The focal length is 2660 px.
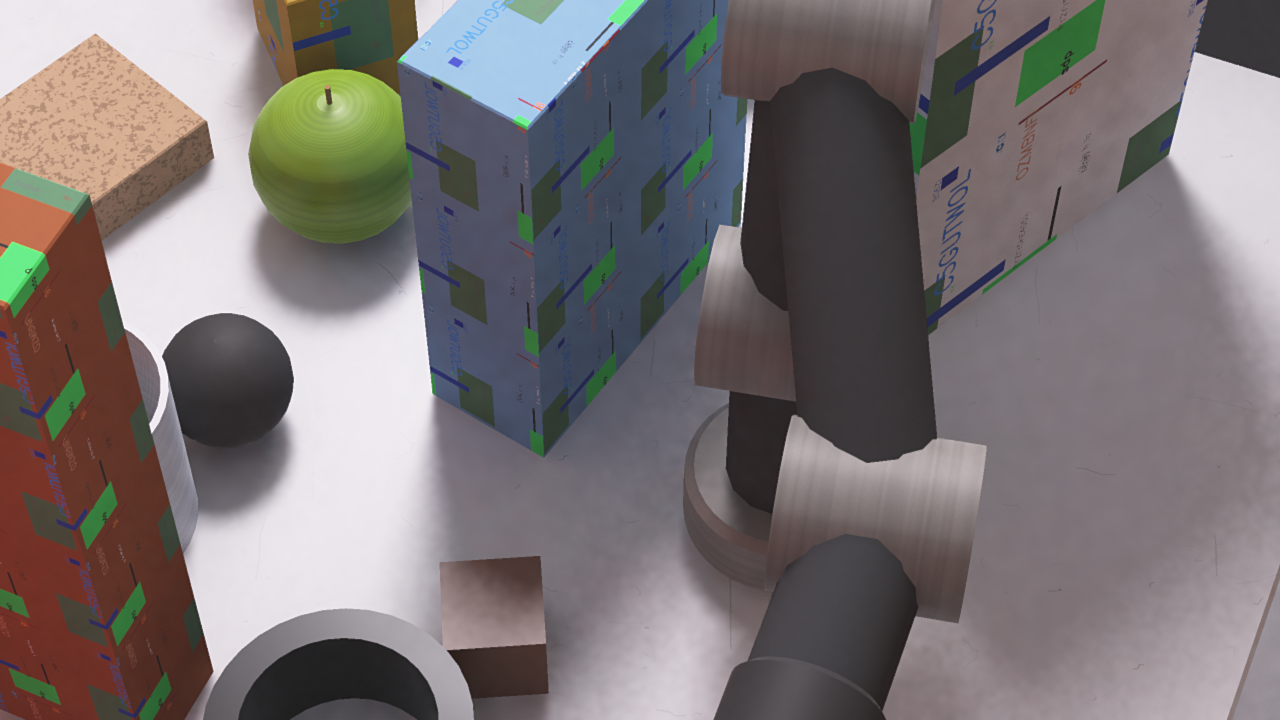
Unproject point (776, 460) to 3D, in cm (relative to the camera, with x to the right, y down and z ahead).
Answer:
(5.3, 3.9, 103.8)

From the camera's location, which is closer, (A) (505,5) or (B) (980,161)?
(A) (505,5)

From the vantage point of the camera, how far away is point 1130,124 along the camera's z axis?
3.843 feet

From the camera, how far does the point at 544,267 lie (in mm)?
1028

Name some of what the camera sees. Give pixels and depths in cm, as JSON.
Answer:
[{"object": "cube", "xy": [496, 624], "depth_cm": 103.3}]

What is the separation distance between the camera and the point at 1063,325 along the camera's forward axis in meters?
1.169

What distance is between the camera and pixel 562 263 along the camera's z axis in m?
1.042

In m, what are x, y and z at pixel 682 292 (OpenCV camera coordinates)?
(0.019, -0.030, 1.177)

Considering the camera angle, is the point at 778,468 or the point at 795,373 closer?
the point at 795,373

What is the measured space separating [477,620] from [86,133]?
1.051 feet

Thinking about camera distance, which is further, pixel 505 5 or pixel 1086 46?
pixel 1086 46

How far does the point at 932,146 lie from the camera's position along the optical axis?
104.6cm

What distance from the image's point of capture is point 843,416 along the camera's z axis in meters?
0.900

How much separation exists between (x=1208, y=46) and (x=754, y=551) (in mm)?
642

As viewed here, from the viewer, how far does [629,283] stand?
43.92 inches

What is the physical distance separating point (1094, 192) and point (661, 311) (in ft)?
0.668

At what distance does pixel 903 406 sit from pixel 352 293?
0.355 metres

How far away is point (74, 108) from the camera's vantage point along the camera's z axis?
120.6 centimetres
